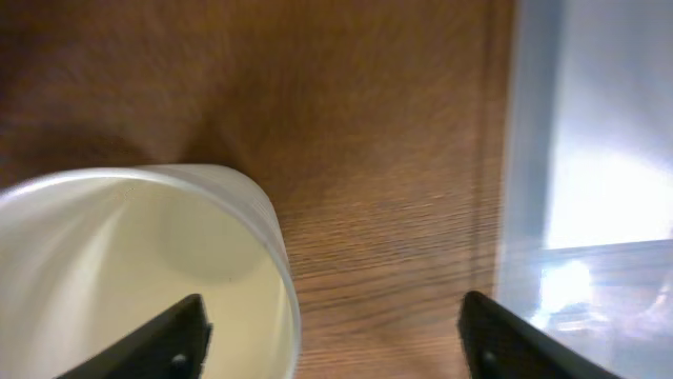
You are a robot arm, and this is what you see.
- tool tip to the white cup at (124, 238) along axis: 5.3 cm
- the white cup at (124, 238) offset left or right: Left 9.3 cm
